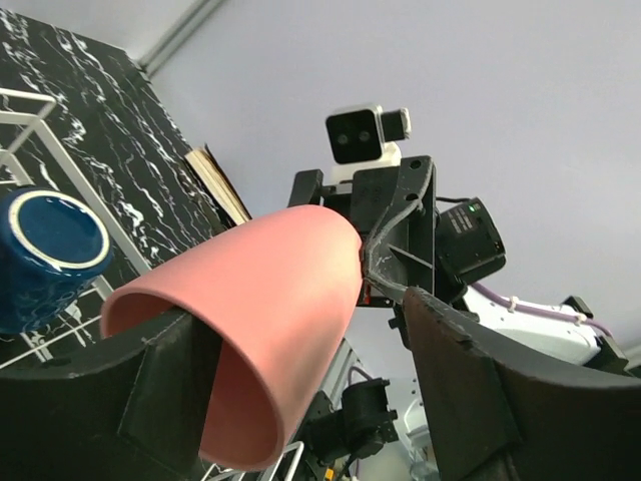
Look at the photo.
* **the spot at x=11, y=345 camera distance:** 33.9 centimeters.
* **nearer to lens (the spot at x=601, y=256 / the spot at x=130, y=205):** The spot at x=130, y=205.
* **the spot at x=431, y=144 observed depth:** 76.3 centimeters.
